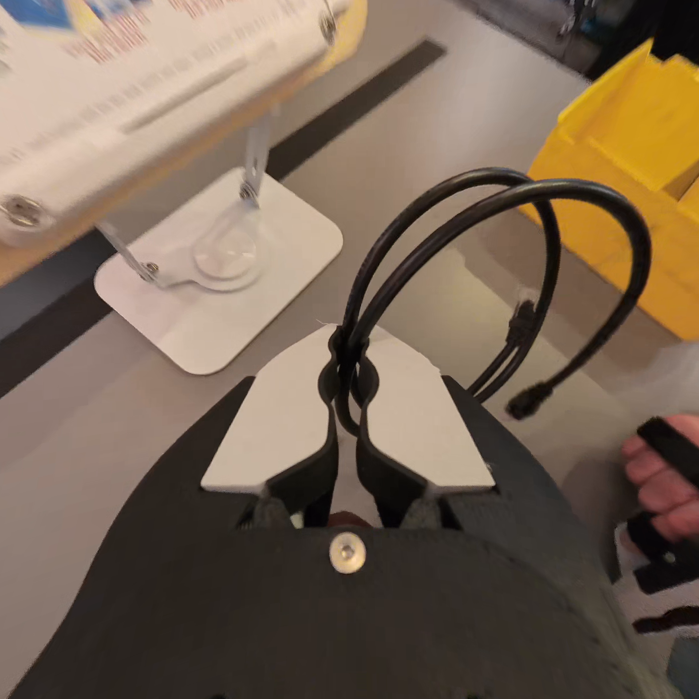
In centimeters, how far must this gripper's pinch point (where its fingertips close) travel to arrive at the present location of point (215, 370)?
18.9

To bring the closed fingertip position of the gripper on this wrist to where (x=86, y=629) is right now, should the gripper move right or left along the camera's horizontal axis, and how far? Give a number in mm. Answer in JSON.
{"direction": "left", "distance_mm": 40}

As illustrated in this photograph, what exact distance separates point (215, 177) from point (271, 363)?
0.36 metres

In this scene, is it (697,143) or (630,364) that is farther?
(697,143)

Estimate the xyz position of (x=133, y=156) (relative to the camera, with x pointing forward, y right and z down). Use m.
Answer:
(0.134, -0.098, -0.088)

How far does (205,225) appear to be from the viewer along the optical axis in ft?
1.06

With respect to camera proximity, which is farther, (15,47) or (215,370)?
(215,370)

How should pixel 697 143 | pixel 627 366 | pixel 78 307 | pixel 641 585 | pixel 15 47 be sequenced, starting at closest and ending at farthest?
1. pixel 15 47
2. pixel 641 585
3. pixel 78 307
4. pixel 627 366
5. pixel 697 143

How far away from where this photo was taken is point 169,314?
291 mm

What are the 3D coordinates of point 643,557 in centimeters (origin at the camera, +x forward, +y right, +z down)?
(22.3, 22.4, 15.8)

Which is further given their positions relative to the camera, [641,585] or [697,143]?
[697,143]

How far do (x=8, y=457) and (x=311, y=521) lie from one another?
0.26 metres

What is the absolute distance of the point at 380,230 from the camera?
354 mm

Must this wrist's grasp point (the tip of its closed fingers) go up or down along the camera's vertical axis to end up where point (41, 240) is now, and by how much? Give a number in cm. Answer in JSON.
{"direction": "up", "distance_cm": 3.8}

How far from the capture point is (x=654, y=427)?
0.24m

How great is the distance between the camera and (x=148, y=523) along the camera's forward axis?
57mm

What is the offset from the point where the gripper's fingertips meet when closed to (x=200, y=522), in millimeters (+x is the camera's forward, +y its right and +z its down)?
(-86, -29, 44)

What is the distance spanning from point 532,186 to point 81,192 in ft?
0.59

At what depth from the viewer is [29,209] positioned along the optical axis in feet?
0.39

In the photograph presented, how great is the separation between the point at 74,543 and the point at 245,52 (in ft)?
1.17

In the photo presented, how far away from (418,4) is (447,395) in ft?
2.47

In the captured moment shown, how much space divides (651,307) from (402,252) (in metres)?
0.30

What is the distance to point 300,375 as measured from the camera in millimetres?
94

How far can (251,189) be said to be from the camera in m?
0.32

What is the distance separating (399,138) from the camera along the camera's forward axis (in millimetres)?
405

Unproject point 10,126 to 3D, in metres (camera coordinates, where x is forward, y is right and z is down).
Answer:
(0.120, -0.138, -0.091)

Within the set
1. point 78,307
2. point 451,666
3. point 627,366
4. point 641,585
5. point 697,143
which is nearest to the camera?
point 451,666
